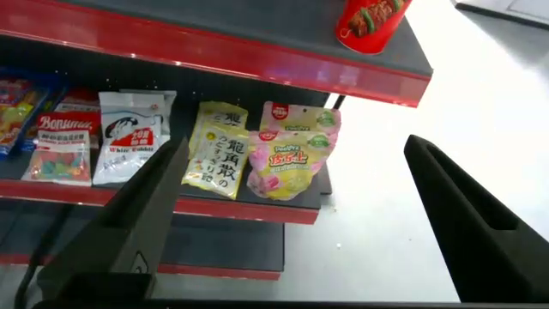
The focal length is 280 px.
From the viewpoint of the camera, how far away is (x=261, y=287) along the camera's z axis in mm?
1035

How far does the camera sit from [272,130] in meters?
0.540

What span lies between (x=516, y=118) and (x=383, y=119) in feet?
3.791

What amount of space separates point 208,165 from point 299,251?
0.657 metres

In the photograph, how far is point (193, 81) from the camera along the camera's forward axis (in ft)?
2.411

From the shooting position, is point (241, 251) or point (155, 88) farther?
point (241, 251)

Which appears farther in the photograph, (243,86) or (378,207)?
(378,207)

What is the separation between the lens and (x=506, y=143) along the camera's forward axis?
1887mm

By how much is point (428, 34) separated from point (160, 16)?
2602mm

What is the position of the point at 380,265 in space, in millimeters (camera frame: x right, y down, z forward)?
(438, 463, 1204)

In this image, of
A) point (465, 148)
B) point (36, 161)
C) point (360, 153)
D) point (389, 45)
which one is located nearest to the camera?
point (389, 45)

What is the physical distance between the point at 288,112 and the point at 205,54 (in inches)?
11.63

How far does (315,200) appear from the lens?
0.696 metres

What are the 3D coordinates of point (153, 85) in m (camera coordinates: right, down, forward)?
(-0.322, -0.186, 0.740)

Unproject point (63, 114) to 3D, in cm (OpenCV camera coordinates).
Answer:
(-47.6, -9.3, 62.9)

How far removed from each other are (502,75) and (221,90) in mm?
2498

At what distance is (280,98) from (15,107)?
0.614 meters

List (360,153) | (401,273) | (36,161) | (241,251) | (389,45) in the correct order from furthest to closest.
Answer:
1. (360,153)
2. (401,273)
3. (241,251)
4. (36,161)
5. (389,45)

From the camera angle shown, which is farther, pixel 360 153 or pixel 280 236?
pixel 360 153

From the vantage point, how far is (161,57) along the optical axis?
30.0 cm

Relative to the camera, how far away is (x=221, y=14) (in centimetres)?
31.6

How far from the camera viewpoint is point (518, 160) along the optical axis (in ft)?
6.028

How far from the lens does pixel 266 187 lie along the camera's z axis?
62.5 cm
